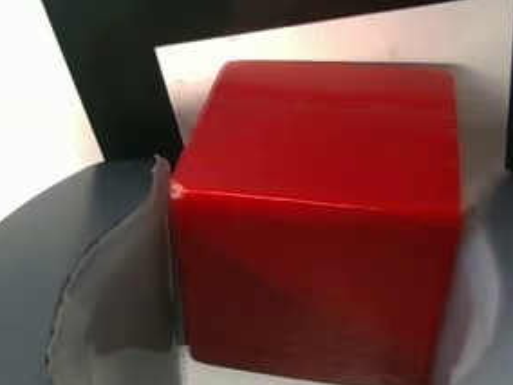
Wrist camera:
How wide does the red cube at (318, 176) measure? approx. 1.6 in
